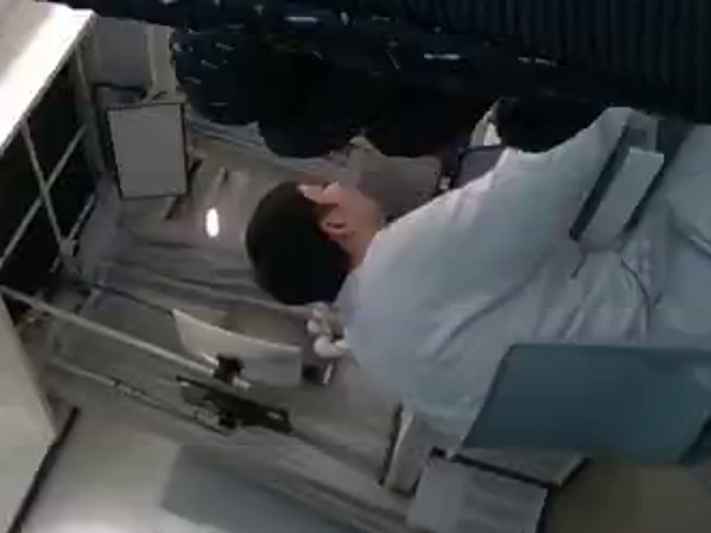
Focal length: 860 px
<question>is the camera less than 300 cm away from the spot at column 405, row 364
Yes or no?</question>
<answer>Yes</answer>
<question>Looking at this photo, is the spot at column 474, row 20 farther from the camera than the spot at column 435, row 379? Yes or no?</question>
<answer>No</answer>
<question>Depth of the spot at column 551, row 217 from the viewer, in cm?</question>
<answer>It's 102.6 cm away.</answer>
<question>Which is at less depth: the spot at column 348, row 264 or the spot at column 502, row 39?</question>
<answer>The spot at column 502, row 39, I think.</answer>
